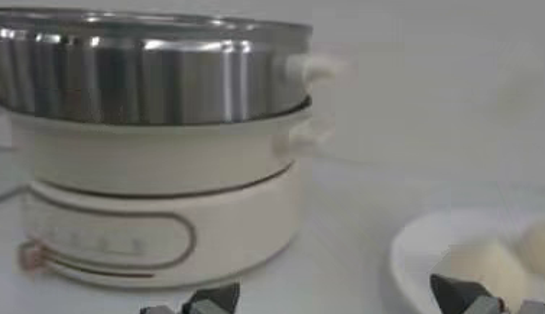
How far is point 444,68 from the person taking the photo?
27.00 inches

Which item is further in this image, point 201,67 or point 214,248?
point 214,248

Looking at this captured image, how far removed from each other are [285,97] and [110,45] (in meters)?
0.14

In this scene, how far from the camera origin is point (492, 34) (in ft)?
2.15

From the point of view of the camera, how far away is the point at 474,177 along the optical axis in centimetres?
70.5

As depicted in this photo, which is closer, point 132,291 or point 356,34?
point 132,291

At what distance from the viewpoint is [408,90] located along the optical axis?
70.9 cm

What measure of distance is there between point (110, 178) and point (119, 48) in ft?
0.33

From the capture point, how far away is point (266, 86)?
15.05 inches

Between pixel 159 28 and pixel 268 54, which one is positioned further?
pixel 268 54

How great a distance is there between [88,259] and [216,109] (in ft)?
0.55

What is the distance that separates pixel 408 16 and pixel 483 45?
11.6 centimetres

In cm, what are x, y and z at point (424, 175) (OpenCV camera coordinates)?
(23.9, 3.0, 73.0)

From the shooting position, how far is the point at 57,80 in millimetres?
351

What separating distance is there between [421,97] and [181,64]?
463 mm

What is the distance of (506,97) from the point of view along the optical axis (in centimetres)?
66.5

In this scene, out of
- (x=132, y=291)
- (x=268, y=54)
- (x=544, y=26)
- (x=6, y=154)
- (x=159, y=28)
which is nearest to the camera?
(x=159, y=28)

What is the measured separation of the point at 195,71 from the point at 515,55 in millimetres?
506

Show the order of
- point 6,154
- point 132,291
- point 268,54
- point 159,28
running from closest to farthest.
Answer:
point 159,28 → point 268,54 → point 132,291 → point 6,154

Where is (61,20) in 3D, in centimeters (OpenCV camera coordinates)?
(-14.4, -9.3, 34.5)

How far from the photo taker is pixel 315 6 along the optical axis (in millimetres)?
753

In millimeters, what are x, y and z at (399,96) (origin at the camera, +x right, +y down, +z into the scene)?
(195, -92, 716)

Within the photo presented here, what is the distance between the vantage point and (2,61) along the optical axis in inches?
14.72
